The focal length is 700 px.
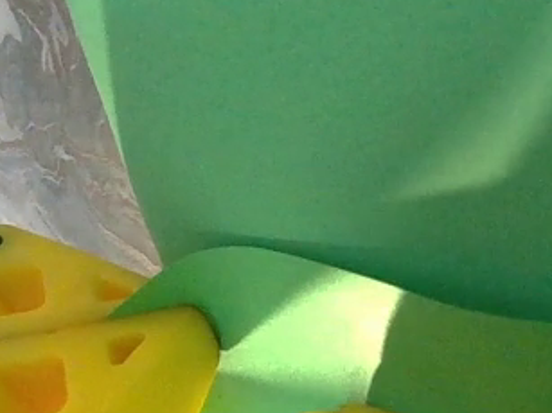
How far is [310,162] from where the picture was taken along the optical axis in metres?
0.083

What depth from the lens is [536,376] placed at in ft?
0.209

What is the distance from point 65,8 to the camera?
132mm

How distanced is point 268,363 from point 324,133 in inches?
1.62

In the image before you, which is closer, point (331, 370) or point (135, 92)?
point (331, 370)

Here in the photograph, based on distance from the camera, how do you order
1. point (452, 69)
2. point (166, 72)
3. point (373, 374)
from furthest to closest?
point (166, 72)
point (373, 374)
point (452, 69)

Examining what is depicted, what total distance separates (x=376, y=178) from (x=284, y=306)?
0.029m

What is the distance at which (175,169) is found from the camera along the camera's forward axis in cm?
11.4

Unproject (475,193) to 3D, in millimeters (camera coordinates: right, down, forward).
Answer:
(18, -1, 63)

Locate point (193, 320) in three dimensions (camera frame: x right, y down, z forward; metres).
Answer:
(-0.013, 0.018, 0.111)

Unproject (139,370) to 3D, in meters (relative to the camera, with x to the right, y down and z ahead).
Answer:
(-0.019, 0.023, 0.103)

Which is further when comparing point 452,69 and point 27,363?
point 27,363

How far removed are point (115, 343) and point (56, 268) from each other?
0.019 m

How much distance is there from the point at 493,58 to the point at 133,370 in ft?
0.228

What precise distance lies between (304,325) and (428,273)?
2.6 centimetres

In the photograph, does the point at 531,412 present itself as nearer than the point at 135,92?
Yes

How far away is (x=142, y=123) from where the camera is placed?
0.117 meters

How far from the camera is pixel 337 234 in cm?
8.3

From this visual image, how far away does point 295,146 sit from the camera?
84 mm

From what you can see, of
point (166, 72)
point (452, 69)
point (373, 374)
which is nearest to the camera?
point (452, 69)

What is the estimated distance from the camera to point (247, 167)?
0.096 m

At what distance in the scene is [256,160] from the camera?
93mm

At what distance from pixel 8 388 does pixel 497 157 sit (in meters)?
0.079
